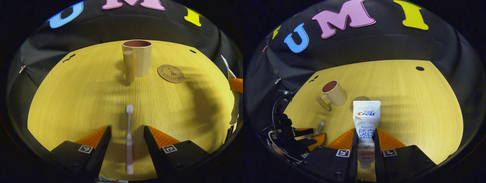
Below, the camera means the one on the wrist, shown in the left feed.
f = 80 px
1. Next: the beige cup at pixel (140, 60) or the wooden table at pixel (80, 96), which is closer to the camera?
beige cup
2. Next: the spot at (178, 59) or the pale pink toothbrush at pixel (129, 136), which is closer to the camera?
pale pink toothbrush at pixel (129, 136)
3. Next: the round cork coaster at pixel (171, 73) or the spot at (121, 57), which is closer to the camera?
round cork coaster at pixel (171, 73)
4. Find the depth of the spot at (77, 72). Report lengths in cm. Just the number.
29.9
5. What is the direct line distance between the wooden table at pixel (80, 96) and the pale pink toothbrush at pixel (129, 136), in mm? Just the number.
182
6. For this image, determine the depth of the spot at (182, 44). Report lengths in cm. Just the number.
38.7
